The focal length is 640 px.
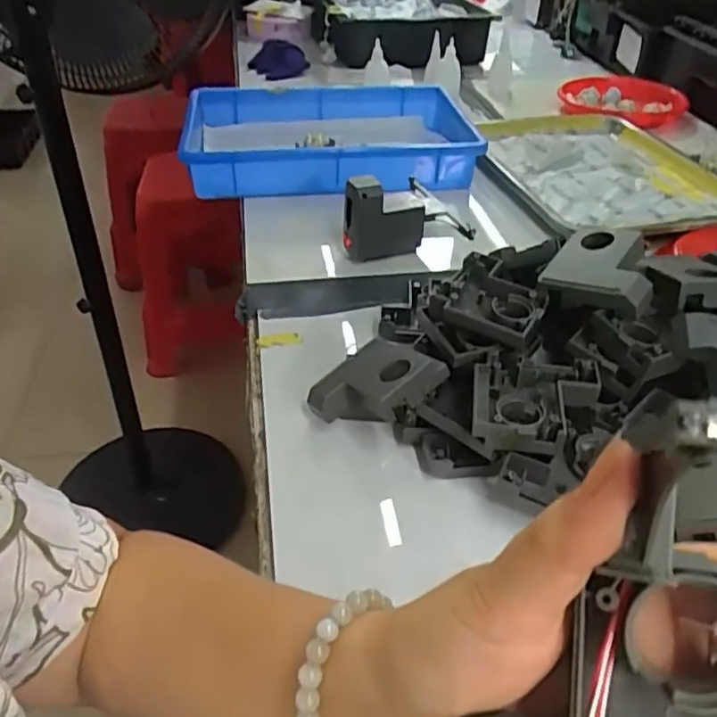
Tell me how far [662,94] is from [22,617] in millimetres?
1180

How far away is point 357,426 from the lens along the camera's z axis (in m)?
0.493

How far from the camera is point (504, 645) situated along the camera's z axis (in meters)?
0.156

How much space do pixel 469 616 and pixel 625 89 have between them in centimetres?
117.0

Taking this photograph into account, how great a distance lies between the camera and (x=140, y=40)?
1.049m

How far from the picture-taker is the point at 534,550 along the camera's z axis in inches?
5.97

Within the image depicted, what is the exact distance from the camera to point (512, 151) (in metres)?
0.974

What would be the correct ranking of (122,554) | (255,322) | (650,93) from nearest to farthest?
(122,554) → (255,322) → (650,93)

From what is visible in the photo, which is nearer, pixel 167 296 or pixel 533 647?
pixel 533 647

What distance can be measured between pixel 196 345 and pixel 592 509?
1708 mm

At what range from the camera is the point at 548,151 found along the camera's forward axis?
2.900 ft

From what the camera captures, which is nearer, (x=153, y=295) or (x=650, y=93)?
(x=650, y=93)

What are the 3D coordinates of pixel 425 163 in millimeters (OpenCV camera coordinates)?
(85, -245, 805)

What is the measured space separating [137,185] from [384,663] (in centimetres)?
167.0

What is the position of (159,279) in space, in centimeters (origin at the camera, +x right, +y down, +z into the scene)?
(-54.8, -21.7, 176.2)

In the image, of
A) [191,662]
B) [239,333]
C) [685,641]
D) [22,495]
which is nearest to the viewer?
[685,641]

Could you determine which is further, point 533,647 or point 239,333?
point 239,333

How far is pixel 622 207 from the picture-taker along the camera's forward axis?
2.572 ft

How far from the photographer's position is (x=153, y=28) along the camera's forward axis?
3.317 feet

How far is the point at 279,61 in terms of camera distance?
132.7cm

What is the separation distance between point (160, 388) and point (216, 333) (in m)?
0.231

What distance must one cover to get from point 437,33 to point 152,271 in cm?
98.6

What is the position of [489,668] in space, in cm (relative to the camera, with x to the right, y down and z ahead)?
(3.2, 7.6, 15.8)
